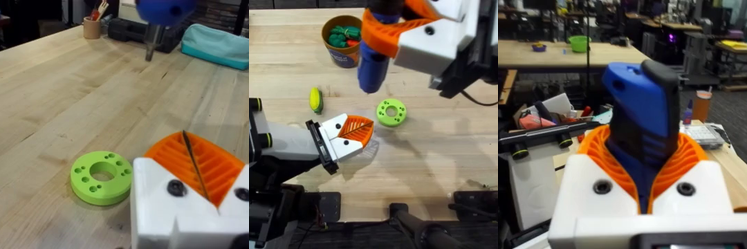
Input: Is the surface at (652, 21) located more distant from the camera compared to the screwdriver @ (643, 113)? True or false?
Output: True.
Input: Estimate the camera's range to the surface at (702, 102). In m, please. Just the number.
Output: 1.50
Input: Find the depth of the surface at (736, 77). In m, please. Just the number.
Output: 4.51
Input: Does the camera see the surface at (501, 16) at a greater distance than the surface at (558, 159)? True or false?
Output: True.
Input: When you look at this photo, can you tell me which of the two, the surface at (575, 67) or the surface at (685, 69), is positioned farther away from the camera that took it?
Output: surface at (685, 69)
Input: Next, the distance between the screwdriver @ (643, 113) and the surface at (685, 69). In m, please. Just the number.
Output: 4.55
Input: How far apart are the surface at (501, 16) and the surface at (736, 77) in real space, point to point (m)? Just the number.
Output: 4.12
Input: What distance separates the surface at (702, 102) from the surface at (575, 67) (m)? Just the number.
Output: 1.22
